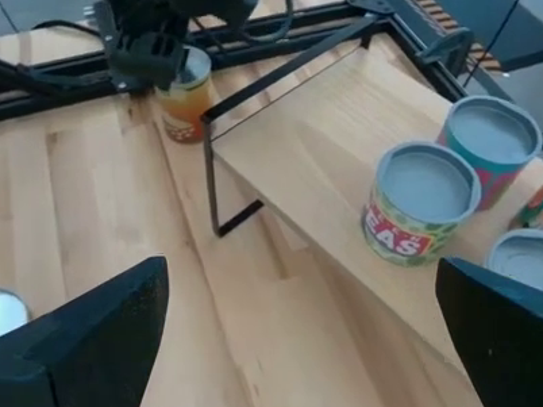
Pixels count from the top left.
What's the actual width across the grey-topped can located at 426,192? A rough figure will do. Answer in a sentence.
From the image, the width of the grey-topped can located at 426,192 is estimated at 6 cm.

Calculate the distance from the grey-topped can located at 426,192 to the orange-printed can located at 185,100. A rough figure will do. Answer in a sentence.
distance from the grey-topped can located at 426,192 to the orange-printed can located at 185,100 is roughly 31 cm

whats closer to the camera the grey-topped can located at 426,192 or the orange-printed can located at 185,100
Answer in a sentence.
The nearer to the camera, of the grey-topped can located at 426,192 and the orange-printed can located at 185,100, is the grey-topped can.

What does the grey-topped can located at 426,192 measure lengthwise? A rough figure will do. Answer in a sentence.
The true length of the grey-topped can located at 426,192, not its pixel size, is 8 cm.

